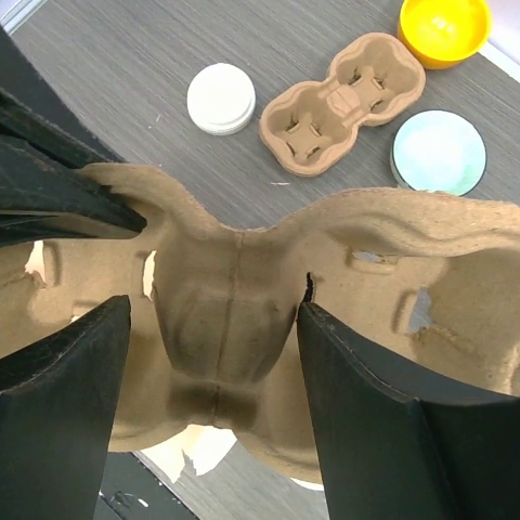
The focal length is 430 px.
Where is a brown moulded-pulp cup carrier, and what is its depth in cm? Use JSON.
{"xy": [310, 124], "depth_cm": 54.9}
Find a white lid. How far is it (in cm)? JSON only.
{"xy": [221, 96], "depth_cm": 54.5}
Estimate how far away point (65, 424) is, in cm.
8.9
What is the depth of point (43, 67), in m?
0.585
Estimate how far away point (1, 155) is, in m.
0.083
